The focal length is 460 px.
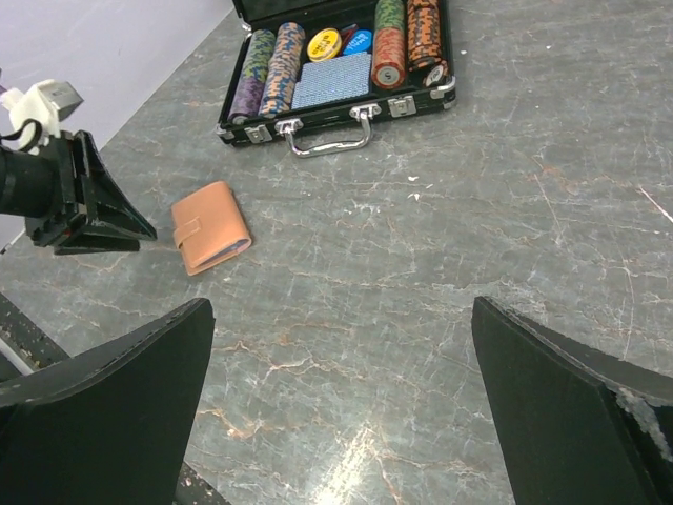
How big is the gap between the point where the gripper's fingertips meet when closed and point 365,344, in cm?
26.4

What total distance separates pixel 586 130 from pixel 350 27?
0.35 meters

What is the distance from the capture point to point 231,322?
46.2cm

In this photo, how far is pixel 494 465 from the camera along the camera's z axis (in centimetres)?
32.5

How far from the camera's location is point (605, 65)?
47.9 centimetres

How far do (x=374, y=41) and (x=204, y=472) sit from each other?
0.51 m

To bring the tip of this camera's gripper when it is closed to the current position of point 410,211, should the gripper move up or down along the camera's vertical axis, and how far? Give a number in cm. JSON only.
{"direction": "up", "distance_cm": 5.9}

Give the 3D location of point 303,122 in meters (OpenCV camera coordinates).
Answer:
(-0.039, -0.155, 0.543)

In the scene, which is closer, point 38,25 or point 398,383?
point 398,383

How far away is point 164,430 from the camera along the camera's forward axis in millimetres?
110

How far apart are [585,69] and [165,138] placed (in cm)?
55.3

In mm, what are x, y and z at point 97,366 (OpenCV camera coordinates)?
(-46, 22, 88)

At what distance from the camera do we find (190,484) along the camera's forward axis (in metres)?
0.39

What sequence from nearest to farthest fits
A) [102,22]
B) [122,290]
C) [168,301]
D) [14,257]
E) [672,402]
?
[672,402], [168,301], [122,290], [14,257], [102,22]

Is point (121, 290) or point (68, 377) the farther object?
point (121, 290)

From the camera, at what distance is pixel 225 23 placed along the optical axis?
0.79 metres

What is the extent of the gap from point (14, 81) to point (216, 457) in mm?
611

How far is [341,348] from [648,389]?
13.64 inches

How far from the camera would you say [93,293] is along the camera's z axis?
0.55m

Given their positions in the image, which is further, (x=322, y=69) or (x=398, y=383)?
(x=322, y=69)

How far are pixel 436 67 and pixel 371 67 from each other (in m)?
0.08

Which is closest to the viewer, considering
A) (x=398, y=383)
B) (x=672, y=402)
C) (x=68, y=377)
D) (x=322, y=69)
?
(x=672, y=402)

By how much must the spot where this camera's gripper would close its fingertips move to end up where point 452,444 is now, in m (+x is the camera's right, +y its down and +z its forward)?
(0.086, 0.128, 0.191)

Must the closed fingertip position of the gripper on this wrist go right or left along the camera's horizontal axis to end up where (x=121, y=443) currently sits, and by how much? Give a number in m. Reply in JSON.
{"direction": "left", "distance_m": 0.045}

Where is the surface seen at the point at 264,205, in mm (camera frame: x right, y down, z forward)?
(-84, -55, 533)

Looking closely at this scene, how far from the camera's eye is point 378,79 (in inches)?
21.39

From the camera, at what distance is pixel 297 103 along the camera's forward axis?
56.3 centimetres
